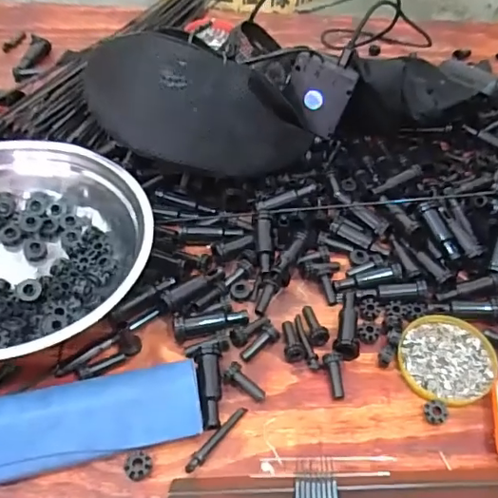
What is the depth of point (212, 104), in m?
0.510
